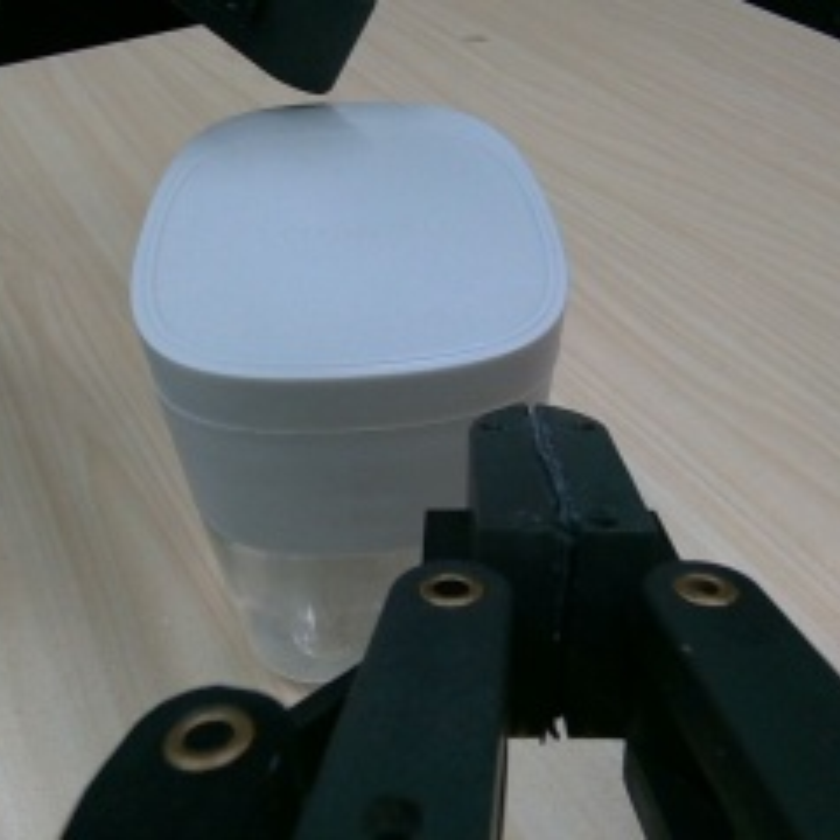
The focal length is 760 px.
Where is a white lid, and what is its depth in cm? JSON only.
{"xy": [348, 288], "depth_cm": 12.6}
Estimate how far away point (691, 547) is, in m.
0.230
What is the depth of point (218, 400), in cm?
11.7
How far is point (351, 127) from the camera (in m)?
0.159
